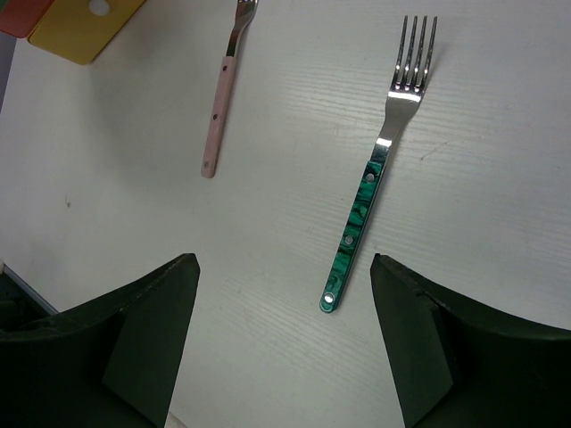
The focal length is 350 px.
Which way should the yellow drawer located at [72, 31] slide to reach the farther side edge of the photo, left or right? right
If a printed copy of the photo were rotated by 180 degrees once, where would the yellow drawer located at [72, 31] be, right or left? right
